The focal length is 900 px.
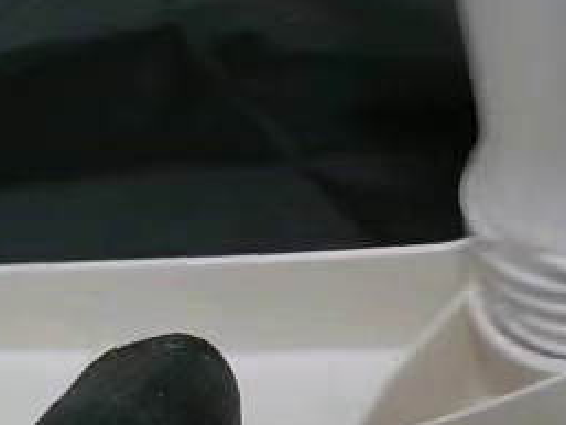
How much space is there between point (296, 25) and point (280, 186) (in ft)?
0.296

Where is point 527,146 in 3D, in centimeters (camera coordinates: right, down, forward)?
(3.6, -1.0, 13.1)

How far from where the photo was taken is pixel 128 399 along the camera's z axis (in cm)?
7.9

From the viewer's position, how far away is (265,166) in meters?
0.280

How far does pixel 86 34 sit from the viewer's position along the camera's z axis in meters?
0.381

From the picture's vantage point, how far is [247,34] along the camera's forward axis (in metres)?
0.343

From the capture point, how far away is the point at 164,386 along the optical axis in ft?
0.277

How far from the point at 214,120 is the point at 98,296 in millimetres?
98

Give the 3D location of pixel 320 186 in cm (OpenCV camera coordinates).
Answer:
(1.1, -0.7, 26.3)

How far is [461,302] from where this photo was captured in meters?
0.166

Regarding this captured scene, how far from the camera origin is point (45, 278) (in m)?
0.233

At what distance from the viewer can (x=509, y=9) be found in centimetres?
11.9

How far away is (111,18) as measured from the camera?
1.262ft

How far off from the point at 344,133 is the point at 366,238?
0.054 meters

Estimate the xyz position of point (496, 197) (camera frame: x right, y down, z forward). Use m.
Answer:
(0.034, -0.002, 0.142)
